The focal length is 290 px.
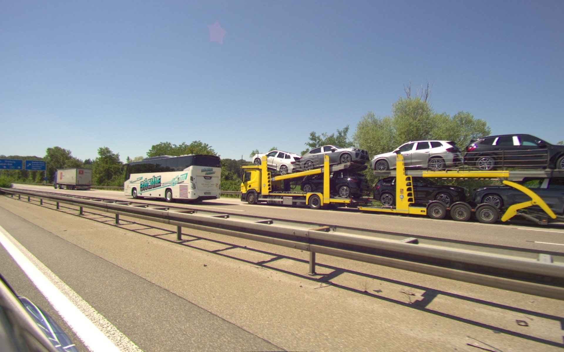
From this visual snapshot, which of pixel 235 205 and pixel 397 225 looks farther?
pixel 235 205

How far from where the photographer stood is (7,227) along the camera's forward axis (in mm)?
9155

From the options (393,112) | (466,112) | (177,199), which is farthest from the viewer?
(393,112)

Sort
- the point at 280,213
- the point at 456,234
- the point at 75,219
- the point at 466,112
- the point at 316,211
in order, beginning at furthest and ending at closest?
the point at 466,112, the point at 316,211, the point at 280,213, the point at 75,219, the point at 456,234

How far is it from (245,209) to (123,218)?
713 cm

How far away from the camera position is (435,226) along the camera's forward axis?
10.7 metres

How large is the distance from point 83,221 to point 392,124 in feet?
80.0

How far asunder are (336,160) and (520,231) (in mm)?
9824

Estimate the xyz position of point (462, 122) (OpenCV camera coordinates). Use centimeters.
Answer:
(1500, -416, 2382)

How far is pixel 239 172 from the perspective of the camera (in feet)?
65.0

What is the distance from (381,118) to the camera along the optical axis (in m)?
31.2

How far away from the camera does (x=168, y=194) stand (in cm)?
2189

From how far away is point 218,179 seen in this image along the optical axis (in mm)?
18558

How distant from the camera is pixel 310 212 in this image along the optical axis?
55.2 ft

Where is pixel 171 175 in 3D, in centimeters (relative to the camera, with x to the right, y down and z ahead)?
(-780, 7, 2165)

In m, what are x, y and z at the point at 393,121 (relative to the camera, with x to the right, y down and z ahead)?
(12.22, -5.45, 30.90)

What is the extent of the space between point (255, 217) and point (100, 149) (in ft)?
235

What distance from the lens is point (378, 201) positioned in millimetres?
15552

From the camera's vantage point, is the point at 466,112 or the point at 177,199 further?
the point at 466,112

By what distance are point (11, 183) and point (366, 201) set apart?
36009 mm

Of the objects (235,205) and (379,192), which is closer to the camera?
(379,192)

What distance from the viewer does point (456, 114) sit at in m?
23.7

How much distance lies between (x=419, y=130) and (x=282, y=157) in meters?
13.4
